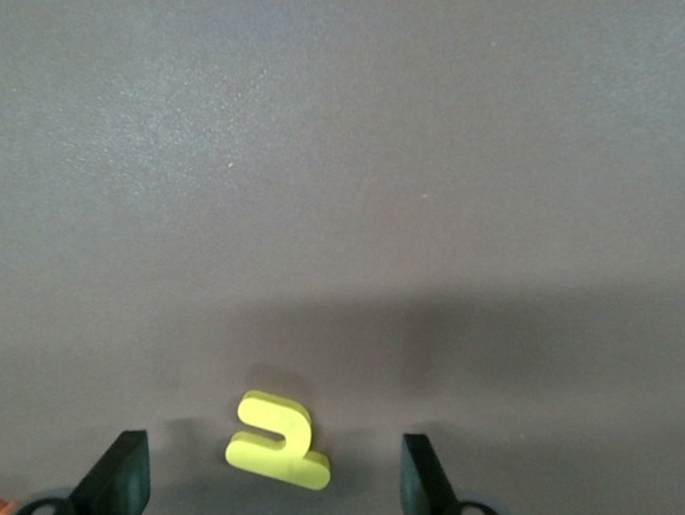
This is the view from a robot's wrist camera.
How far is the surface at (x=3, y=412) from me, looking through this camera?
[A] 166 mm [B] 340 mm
[A] 166 mm
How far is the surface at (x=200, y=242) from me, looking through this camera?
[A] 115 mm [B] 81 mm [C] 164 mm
[C] 164 mm
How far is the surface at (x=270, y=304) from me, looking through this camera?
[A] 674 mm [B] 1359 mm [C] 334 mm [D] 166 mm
[D] 166 mm
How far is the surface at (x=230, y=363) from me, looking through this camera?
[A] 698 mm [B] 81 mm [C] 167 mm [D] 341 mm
[C] 167 mm
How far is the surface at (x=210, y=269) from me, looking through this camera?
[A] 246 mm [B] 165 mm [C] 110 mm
[B] 165 mm
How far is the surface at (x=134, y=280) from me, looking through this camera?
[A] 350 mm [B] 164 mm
[B] 164 mm
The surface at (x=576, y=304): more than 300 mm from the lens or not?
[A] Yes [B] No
[B] No
